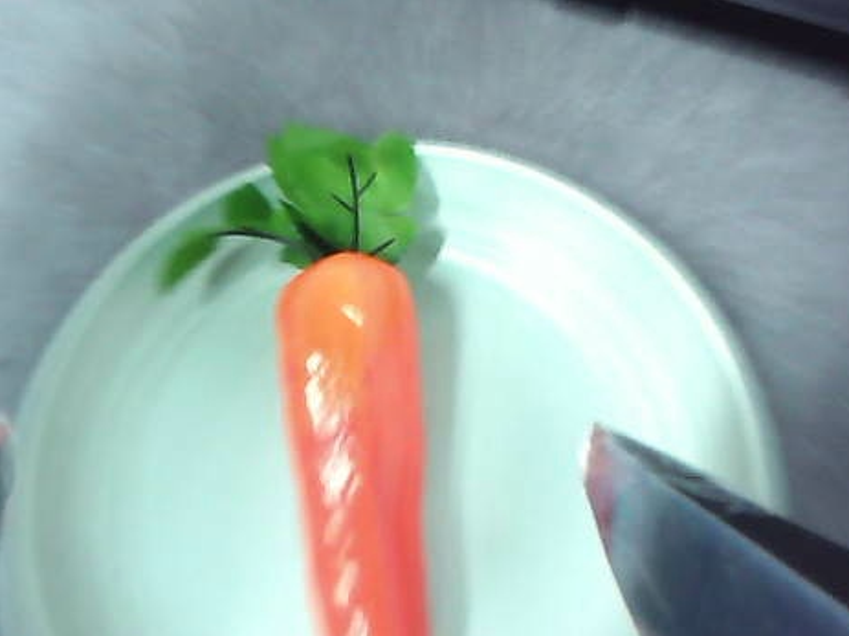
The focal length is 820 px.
**How far to the left or right of where the gripper is pointing is the carrot at (354,437)? No need to be exact.**
13 millimetres right

**If the hand keeps moving straight where it points, how far until the fingertips are level with the carrot at (354,437)?
A) 601 millimetres B) 138 millimetres C) 66 millimetres D) 288 millimetres**
C)

